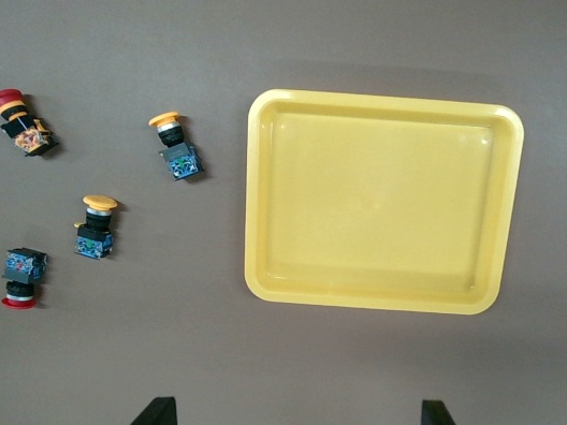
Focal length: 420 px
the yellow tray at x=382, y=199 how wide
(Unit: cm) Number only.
33.4
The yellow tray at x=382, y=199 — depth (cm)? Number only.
54.4
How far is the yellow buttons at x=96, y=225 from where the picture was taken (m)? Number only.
0.533
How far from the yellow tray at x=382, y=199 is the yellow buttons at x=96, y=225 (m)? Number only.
0.373
